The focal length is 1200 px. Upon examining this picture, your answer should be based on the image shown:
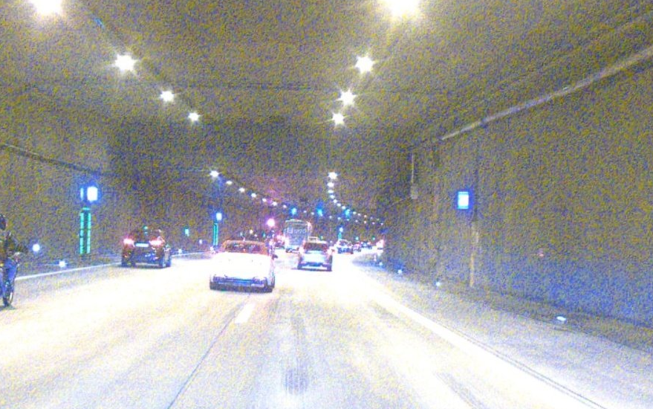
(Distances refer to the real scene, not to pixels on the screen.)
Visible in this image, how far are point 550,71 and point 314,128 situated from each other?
38.2 metres

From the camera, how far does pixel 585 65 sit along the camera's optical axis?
27.0 metres

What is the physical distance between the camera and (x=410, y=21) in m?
26.5

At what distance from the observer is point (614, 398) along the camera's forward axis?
1204 cm

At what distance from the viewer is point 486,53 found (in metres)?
31.9

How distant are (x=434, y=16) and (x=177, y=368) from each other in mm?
13716

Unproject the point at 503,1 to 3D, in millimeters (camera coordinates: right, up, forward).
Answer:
(3422, 3748, 23298)

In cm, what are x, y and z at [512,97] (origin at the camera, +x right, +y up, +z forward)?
(551, 304, 3571)

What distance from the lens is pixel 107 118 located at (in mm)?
58334

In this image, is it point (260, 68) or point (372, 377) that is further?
point (260, 68)

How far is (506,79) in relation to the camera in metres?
32.6

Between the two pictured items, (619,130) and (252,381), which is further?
(619,130)

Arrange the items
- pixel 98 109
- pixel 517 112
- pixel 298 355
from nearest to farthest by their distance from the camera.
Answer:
pixel 298 355, pixel 517 112, pixel 98 109

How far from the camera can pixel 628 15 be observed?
2135cm

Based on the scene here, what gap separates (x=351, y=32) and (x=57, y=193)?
23757 millimetres

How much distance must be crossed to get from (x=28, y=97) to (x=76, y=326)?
25372 millimetres

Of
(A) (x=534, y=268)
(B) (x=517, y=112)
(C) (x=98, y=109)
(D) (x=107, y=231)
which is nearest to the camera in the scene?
(A) (x=534, y=268)

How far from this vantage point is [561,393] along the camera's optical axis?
1230 centimetres

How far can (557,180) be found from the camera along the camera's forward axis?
2949 centimetres

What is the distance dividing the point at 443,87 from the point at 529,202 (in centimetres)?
934

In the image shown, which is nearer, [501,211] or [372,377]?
[372,377]

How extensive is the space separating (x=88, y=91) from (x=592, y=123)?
24.6 m

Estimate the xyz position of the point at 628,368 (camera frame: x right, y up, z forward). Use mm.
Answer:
(3832, -1977, 15146)
